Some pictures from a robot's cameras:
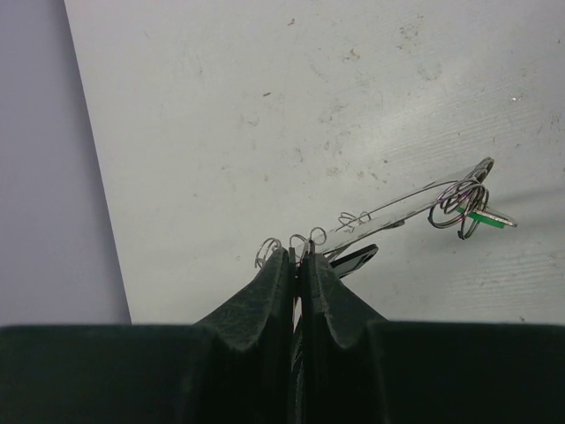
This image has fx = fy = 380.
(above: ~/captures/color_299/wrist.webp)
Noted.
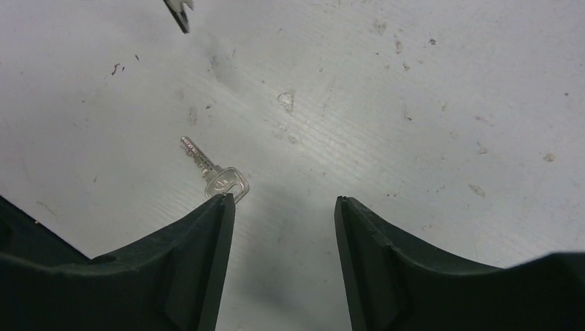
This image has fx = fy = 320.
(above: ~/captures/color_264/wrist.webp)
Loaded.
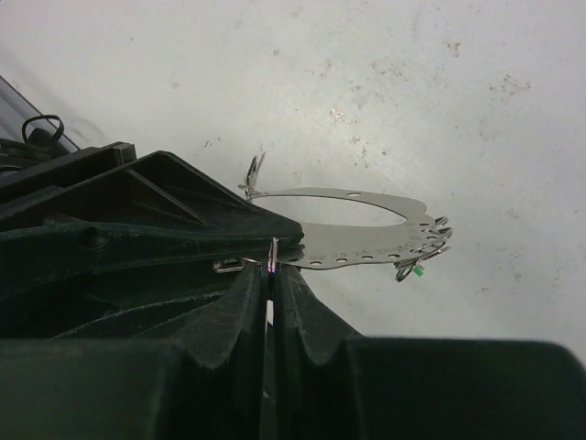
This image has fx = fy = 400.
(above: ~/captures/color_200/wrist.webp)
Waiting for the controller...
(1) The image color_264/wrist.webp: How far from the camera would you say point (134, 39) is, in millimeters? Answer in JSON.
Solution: {"result_mm": 205}
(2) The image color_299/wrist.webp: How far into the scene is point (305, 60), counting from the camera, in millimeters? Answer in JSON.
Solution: {"result_mm": 468}
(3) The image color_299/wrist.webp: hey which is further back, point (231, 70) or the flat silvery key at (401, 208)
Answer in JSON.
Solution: {"result": "point (231, 70)"}
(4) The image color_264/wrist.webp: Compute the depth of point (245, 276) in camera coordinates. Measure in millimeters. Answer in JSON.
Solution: {"result_mm": 186}
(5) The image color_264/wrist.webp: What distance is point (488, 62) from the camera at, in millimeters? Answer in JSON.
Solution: {"result_mm": 187}
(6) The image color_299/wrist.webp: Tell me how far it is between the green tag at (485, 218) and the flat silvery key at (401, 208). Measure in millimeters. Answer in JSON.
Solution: {"result_mm": 87}
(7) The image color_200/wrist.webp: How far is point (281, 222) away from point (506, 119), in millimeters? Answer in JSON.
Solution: {"result_mm": 335}
